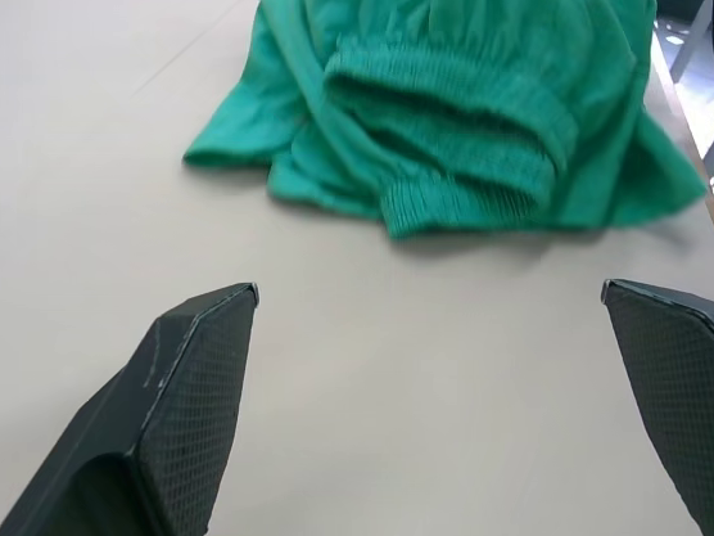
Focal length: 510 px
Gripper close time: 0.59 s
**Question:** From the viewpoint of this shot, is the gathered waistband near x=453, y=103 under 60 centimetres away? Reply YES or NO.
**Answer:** YES

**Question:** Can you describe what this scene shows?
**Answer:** A crumpled piece of clothing lies on a plain, flat surface near its edge. Two gripper fingers reach in from the lower left and lower right, with nothing held between them.

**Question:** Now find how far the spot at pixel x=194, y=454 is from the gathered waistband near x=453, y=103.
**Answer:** About 22.0 centimetres apart.

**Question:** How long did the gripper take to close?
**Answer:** 0.59 s

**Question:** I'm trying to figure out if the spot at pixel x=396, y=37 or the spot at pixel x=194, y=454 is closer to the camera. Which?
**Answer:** The closer one is the spot at pixel x=194, y=454.

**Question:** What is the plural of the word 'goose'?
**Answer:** The plural of 'goose' is 'geese'.

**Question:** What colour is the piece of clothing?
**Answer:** The clothing is green.

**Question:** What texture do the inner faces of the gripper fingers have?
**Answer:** They have a fine grid-like texture.

